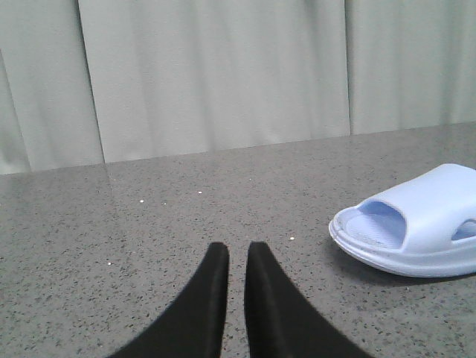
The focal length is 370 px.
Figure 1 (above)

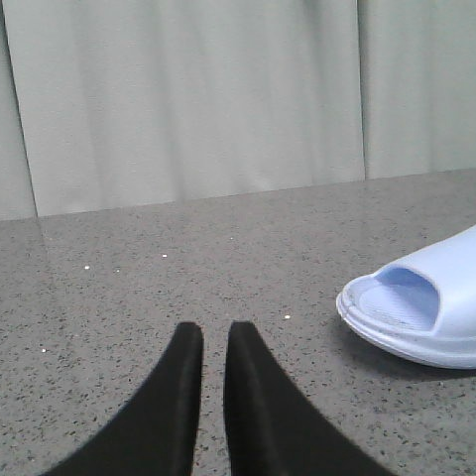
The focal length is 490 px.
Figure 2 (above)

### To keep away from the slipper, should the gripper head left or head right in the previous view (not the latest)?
left

